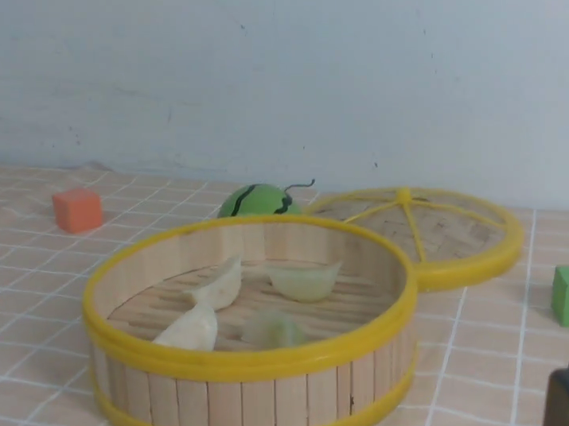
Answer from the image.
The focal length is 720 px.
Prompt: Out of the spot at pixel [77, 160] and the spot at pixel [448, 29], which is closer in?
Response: The spot at pixel [448, 29], by the look of it.

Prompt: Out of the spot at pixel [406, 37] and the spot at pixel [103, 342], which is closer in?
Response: The spot at pixel [103, 342], by the look of it.

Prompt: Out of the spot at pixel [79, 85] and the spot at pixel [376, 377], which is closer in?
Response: The spot at pixel [376, 377], by the look of it.

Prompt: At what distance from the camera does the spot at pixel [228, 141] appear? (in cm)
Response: It's 73.9cm away.

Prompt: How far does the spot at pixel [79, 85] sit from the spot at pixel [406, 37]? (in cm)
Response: Best guess: 34.2cm.

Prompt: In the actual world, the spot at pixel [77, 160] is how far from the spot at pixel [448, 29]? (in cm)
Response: That's roughly 41.5cm.

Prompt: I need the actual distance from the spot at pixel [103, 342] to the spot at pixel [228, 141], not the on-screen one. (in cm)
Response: Best guess: 40.5cm.

